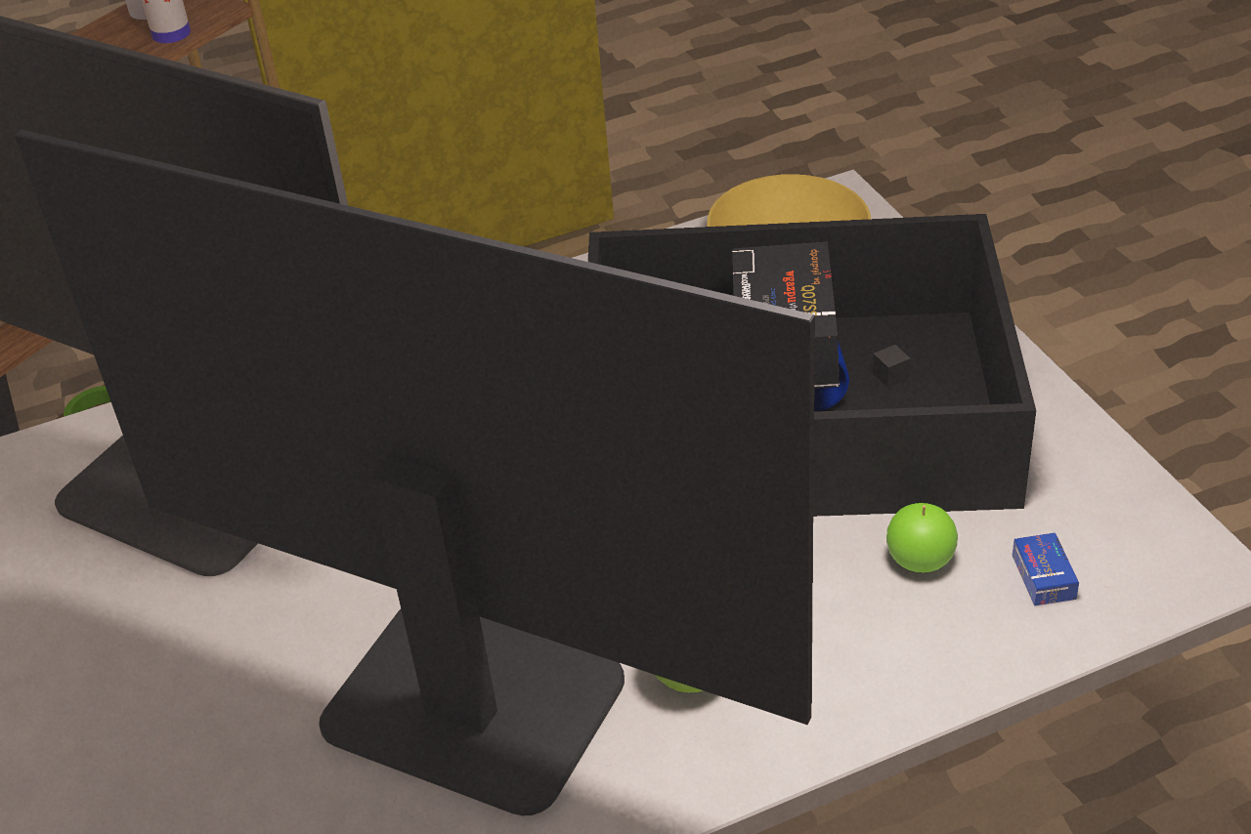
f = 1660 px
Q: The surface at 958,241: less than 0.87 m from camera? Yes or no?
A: no
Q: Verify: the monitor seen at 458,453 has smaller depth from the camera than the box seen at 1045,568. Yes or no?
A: yes
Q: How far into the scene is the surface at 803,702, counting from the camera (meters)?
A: 1.19 m
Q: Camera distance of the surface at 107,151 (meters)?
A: 1.15 m
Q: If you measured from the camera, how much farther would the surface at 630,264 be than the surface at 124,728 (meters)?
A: 0.30 m
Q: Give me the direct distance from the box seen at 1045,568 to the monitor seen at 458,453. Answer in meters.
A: 0.55 m
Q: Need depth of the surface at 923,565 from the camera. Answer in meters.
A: 1.45 m
